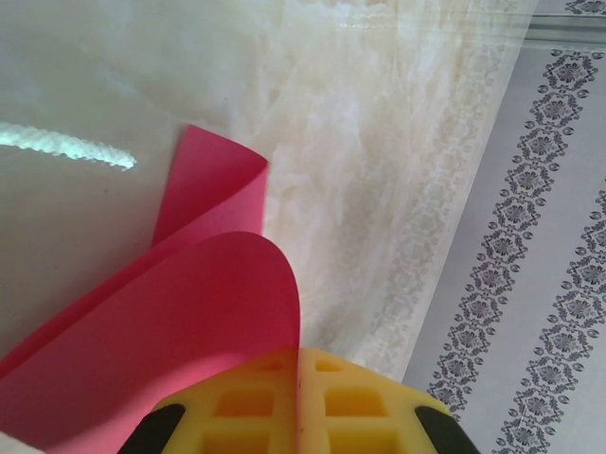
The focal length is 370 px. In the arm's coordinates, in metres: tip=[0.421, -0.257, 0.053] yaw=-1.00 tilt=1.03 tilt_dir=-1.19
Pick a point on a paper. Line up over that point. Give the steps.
Paper: pixel (206, 303)
Where the gripper would land: (219, 321)
Offset right in the image ≈ -0.002 m
Offset up in the image ≈ 0.008 m
Image right, in the arm's axes = (cos(yaw), sin(yaw)) = (cos(-1.00), sin(-1.00)) = (0.540, -0.841)
Image up, in the arm's axes = (-sin(yaw), cos(yaw)) = (0.841, 0.540)
Move = offset right × image right + offset up × image up = -0.002 × (0.540, -0.841) + 0.008 × (0.841, 0.540) = (0.006, 0.006) m
Target = tip + move = (0.421, -0.257) + (0.006, 0.006) = (0.427, -0.251) m
Distance to move = √(0.006² + 0.006²) = 0.008 m
Lined up before moving (within 0.02 m)? 0.008 < 0.02, so yes
